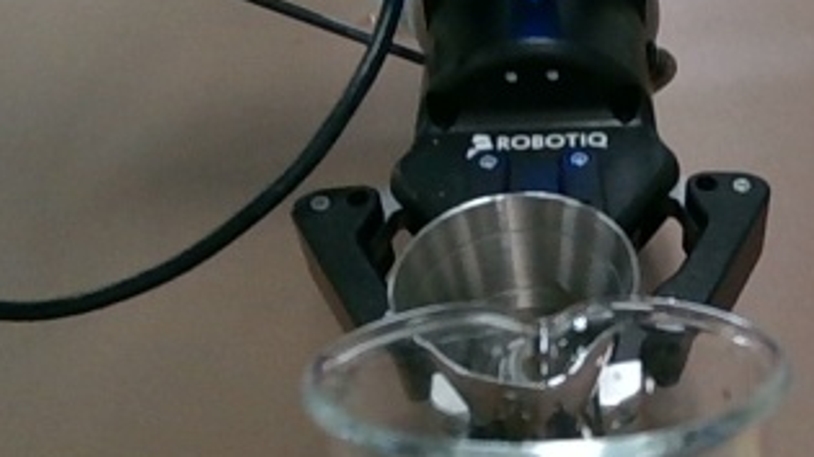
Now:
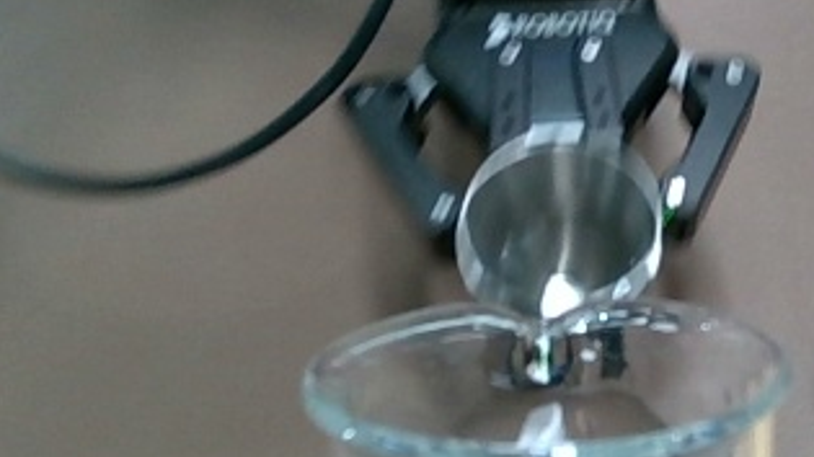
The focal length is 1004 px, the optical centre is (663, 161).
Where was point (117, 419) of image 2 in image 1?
out of view
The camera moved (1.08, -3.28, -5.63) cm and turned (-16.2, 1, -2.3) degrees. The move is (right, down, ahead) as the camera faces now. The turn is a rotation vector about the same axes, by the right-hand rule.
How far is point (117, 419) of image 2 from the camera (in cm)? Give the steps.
In image 1: out of view, so can't triangulate
Estimated depth ≈ 37.2 cm
